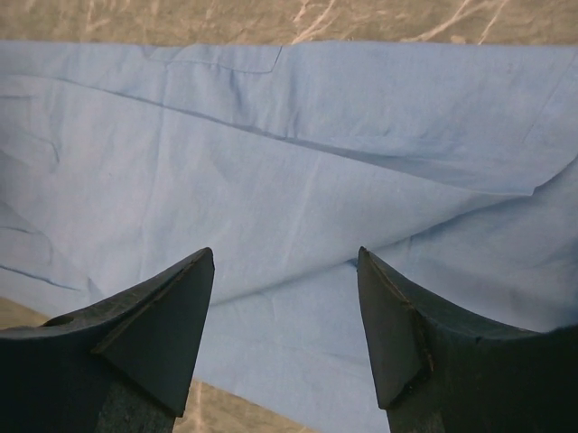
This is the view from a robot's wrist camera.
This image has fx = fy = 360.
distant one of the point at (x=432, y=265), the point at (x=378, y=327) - the point at (x=432, y=265)
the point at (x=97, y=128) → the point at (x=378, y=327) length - 29.8cm
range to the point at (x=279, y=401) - 27.1cm
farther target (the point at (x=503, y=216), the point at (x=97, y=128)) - the point at (x=97, y=128)
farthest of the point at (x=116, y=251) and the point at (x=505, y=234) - the point at (x=116, y=251)
